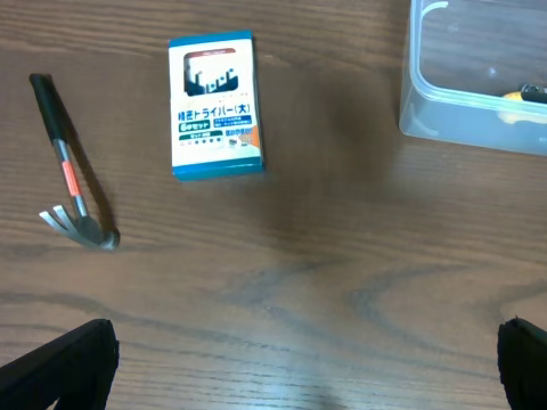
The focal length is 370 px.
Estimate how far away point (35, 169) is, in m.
0.334
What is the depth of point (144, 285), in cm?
31.1
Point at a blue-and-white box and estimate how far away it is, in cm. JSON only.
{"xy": [214, 97], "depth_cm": 32.6}
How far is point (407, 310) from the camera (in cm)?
30.7
